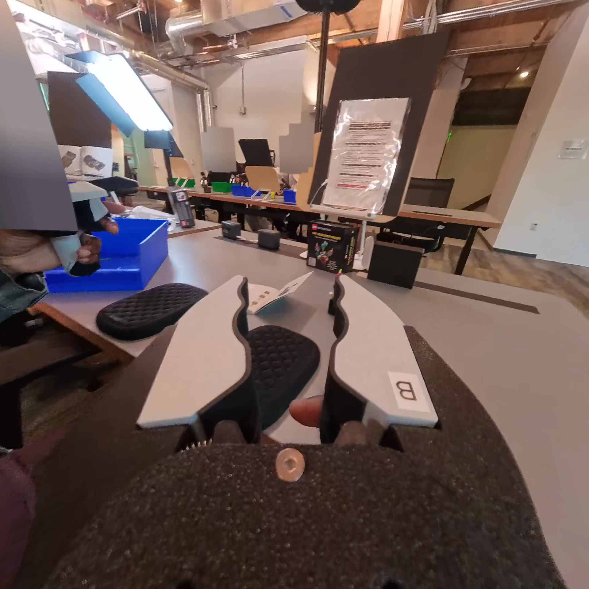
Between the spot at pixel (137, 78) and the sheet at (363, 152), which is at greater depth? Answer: spot at pixel (137, 78)
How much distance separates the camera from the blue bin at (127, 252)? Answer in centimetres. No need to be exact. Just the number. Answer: 74
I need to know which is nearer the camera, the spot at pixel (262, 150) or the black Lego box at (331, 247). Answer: black Lego box at (331, 247)
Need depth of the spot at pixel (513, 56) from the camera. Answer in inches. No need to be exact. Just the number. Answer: 188
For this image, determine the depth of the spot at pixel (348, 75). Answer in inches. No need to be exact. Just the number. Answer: 28
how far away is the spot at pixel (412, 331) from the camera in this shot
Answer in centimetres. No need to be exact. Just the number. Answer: 9
